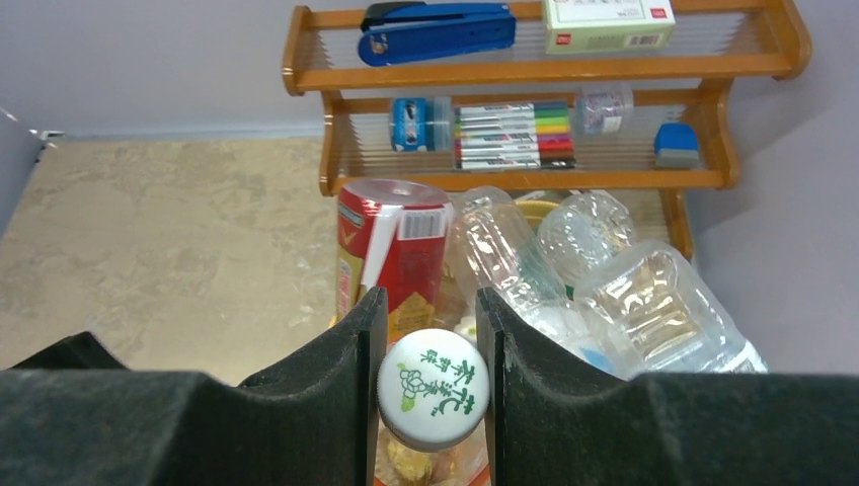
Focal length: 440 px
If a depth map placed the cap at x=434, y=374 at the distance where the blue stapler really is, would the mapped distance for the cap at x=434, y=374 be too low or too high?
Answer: too high
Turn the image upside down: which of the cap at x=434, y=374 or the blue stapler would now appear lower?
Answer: the blue stapler
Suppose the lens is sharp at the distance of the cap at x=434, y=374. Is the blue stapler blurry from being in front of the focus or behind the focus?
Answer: behind the focus
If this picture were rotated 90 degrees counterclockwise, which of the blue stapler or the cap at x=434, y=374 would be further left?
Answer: the blue stapler
